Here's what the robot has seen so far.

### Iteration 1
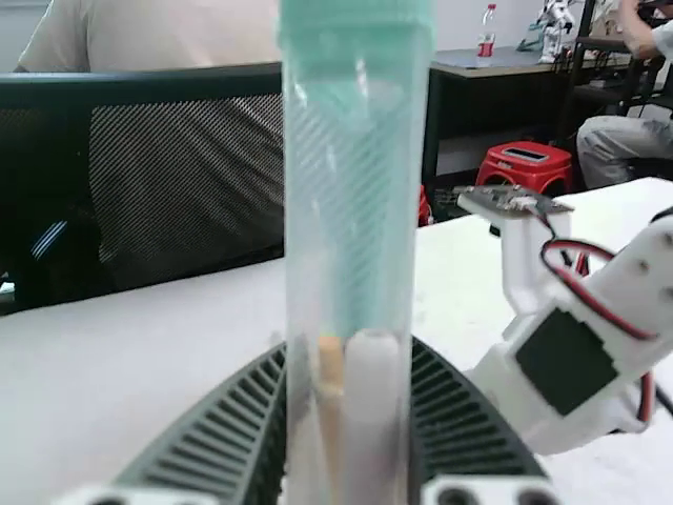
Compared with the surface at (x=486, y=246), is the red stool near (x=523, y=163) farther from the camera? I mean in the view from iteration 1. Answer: yes
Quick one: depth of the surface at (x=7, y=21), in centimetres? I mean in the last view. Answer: 152.8

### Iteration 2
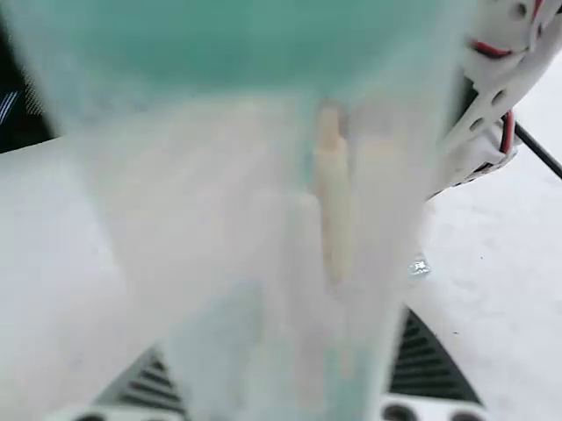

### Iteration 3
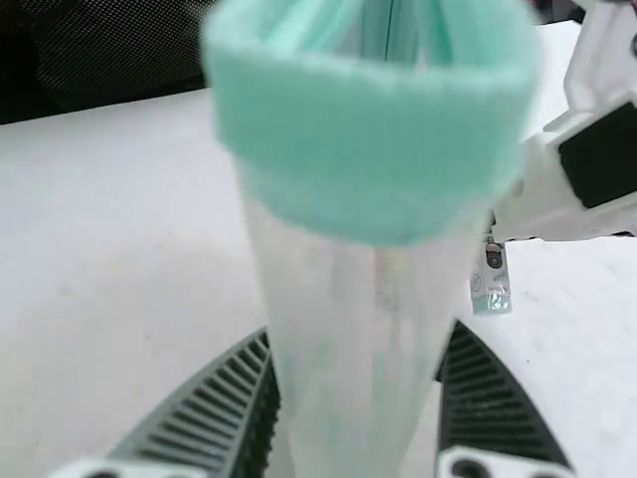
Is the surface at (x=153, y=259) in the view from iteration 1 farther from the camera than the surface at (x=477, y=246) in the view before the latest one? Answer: yes
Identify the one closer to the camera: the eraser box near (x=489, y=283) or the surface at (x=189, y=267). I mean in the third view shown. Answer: eraser box near (x=489, y=283)
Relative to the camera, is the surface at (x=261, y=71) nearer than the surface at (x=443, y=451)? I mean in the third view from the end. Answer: no
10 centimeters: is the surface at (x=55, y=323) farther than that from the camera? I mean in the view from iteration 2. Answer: yes
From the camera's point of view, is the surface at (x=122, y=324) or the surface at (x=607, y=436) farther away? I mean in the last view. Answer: surface at (x=122, y=324)
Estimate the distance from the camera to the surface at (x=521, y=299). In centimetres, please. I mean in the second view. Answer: 22.0
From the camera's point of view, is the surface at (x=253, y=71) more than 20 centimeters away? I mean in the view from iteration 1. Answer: yes
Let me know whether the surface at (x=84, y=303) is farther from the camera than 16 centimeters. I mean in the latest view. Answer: yes
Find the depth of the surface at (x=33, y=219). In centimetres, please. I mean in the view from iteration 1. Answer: 56.1
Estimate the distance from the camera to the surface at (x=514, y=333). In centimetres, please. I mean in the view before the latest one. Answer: 20.7
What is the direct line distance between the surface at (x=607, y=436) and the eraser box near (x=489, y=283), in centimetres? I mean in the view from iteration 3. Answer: 9.8
